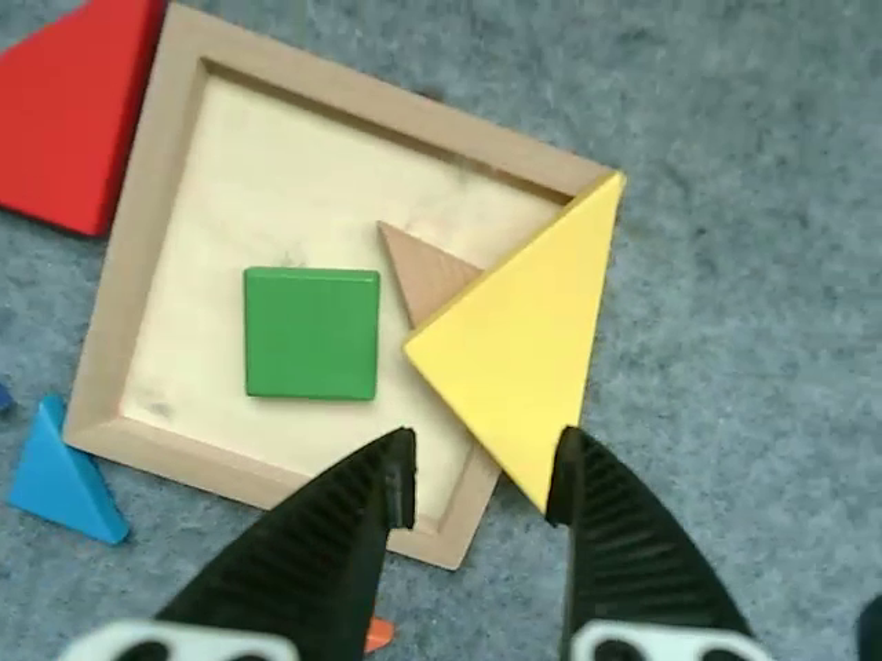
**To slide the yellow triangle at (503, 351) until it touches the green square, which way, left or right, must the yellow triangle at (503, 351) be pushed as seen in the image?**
Left.

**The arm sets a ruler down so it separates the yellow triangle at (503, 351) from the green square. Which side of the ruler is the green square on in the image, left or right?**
Left.

